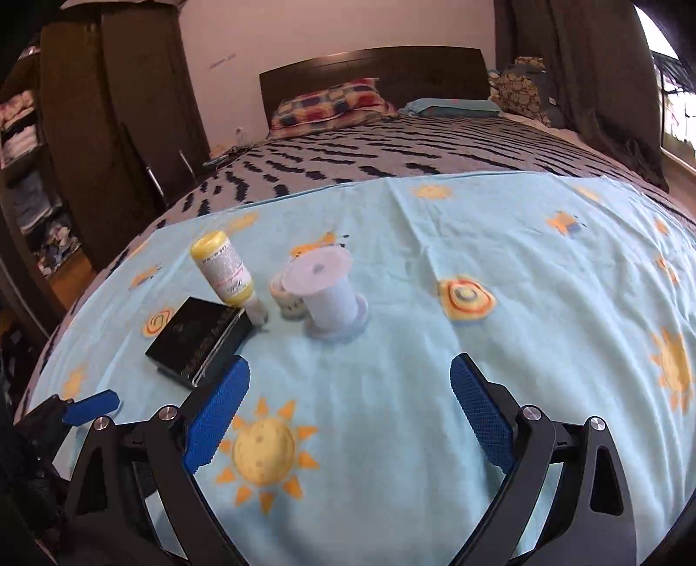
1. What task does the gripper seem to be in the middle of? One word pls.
Picking
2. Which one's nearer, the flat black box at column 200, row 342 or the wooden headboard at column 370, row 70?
flat black box
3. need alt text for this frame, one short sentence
An open gripper faces a few small objects on a sun-print sheet spread over a bed.
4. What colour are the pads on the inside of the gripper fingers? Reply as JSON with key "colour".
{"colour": "blue"}
